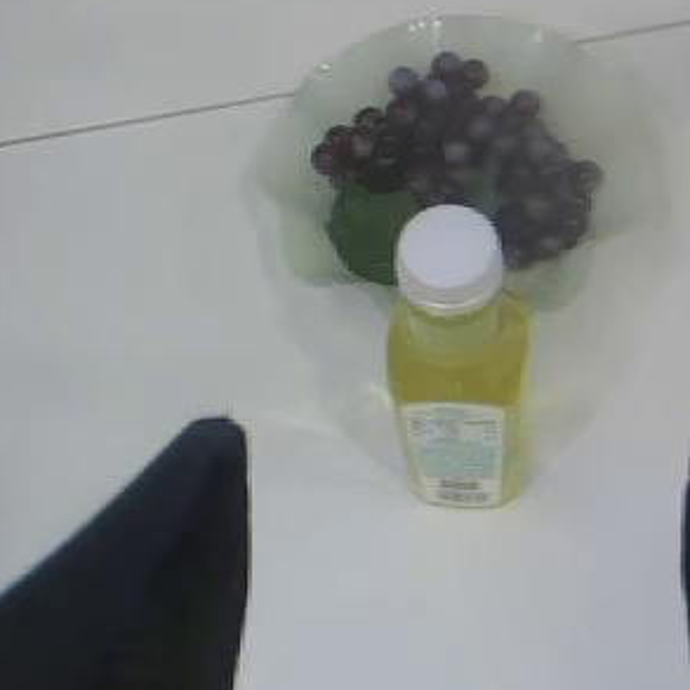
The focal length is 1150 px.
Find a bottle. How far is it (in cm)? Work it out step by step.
Position in the image: (458, 337)
Edge pixels: (389, 356), (526, 356)
Size in pixels = 526 - 389 = 137 px
Actual size ≈ 5.8 cm
Depth = focal length · actual size / size in pixels = 1150 · 5.8 / 137 = 48.7 cm
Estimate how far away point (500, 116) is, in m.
0.670
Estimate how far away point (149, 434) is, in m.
0.621
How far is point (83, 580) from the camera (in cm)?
8.6
